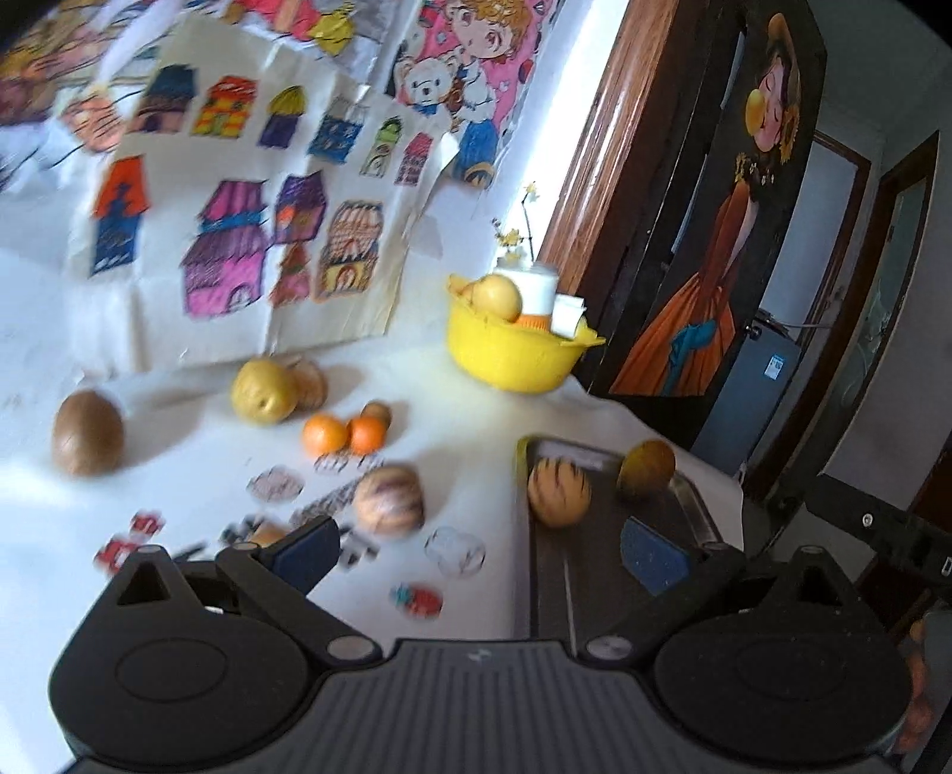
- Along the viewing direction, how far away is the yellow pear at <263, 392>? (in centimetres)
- ~30.8 centimetres
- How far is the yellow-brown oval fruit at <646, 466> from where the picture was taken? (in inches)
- ~15.9 inches
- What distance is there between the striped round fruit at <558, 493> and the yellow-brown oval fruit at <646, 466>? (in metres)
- ~0.125 metres
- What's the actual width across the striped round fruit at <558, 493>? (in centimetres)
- ~5.0 centimetres
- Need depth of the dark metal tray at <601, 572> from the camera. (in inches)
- ~12.3 inches
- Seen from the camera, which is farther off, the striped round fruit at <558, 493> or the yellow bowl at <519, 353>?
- the yellow bowl
